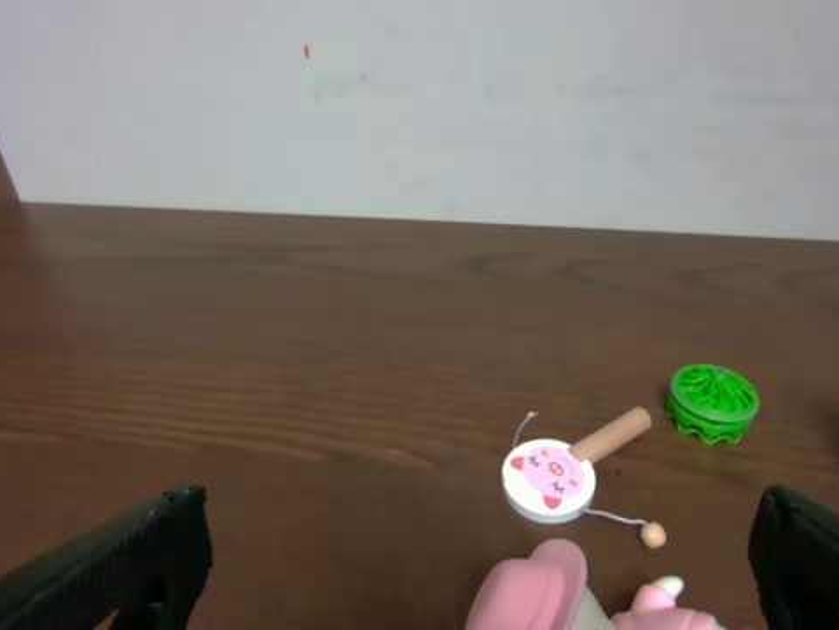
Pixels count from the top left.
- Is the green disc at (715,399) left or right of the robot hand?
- right
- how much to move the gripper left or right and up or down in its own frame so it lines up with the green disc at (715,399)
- 14.5 centimetres right; 12.2 centimetres down
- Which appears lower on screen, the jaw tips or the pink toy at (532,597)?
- the pink toy at (532,597)
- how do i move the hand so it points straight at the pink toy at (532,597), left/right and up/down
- 2.1 centimetres right; 10.6 centimetres down
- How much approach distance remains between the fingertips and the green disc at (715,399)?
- 21.3 centimetres
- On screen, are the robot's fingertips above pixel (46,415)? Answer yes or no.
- no
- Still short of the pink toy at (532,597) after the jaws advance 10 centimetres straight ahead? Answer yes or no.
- no
